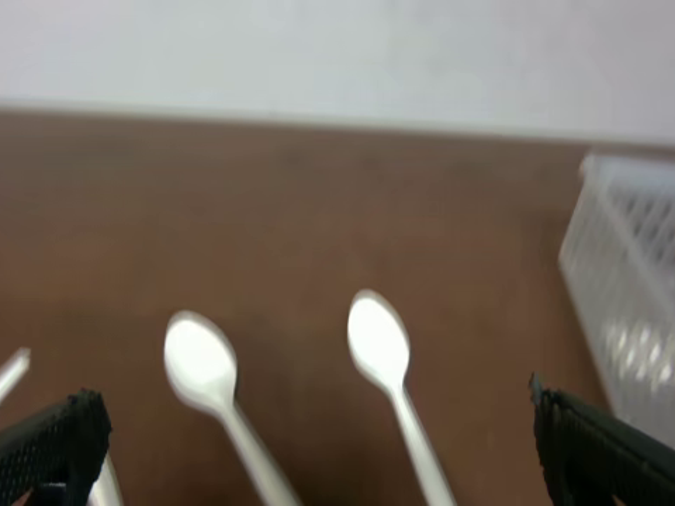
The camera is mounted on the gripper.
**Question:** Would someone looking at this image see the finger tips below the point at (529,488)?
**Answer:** No.

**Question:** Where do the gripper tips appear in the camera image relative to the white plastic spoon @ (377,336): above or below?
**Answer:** In the camera image, the gripper tips are below the white plastic spoon @ (377,336).

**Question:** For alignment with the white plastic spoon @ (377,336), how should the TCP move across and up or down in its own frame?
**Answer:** Move the gripper 40 mm right and 111 mm down.

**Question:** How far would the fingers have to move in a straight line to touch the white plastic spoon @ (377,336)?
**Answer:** 213 mm away.

